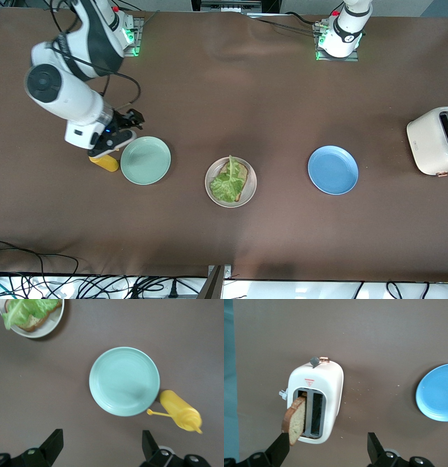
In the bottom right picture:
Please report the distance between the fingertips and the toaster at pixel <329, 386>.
Around 177 mm to the toaster at pixel <329, 386>.
